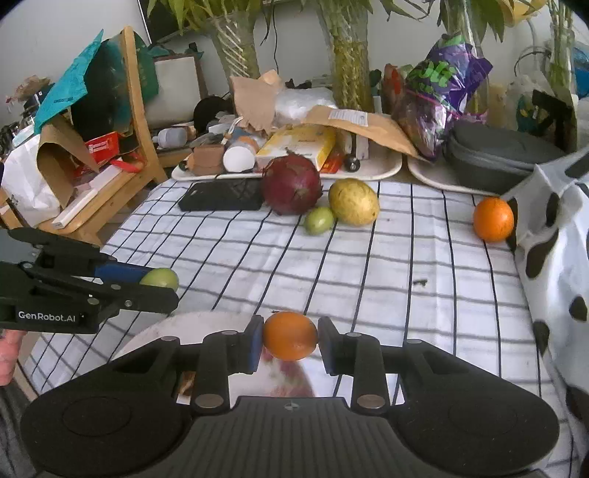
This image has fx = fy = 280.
The yellow fruit @ (354, 204): how wide? Reply in plain English. -> The real-world width of the yellow fruit @ (354, 204) is close to 5.5 cm.
The orange @ (289, 332) is how far from the camera? Reply in plain English. -> The orange @ (289, 332) has a depth from the camera of 12.6 cm.
please estimate depth for the purple snack bag @ (440, 85)
Reply in plain English. -> The purple snack bag @ (440, 85) has a depth from the camera of 30.0 cm.
